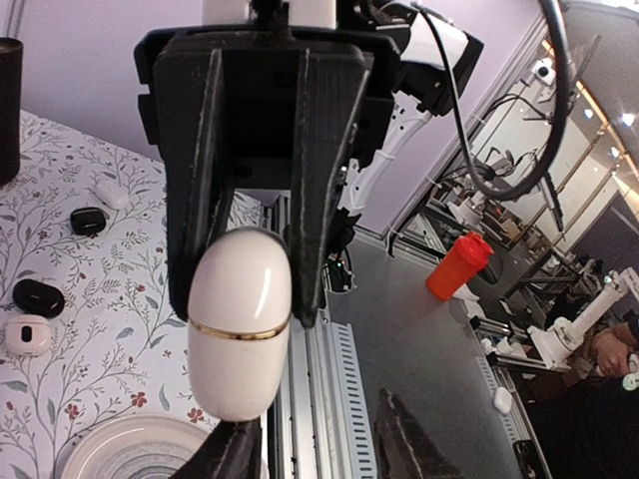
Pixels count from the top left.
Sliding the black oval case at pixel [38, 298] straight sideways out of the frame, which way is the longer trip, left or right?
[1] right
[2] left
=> 1
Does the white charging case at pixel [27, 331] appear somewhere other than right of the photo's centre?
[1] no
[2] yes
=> 2
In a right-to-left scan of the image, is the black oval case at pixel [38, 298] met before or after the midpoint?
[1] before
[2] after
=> 2
